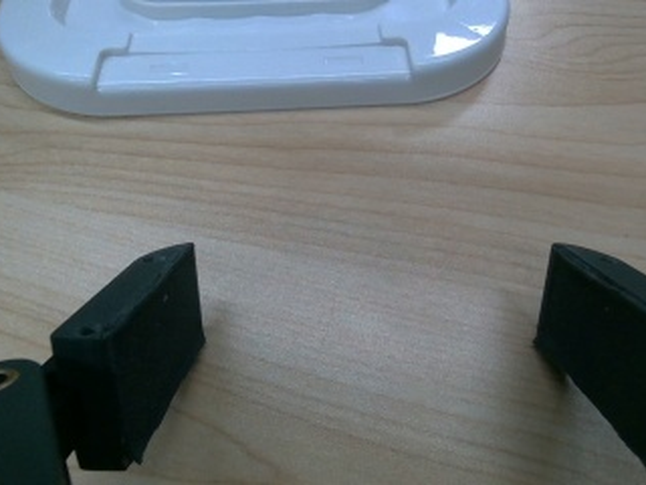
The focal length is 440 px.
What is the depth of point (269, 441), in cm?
9.1
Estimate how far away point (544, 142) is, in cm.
13.1
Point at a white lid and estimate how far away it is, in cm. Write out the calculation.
Pixel: (110, 57)
Edges: (7, 57), (499, 57)
Size in pixels = 499 - 7 = 492 px
True size ≈ 15.3 cm
Depth = focal length × true size / size in pixels = 440 × 15.3 / 492 = 13.7 cm
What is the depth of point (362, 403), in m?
0.10
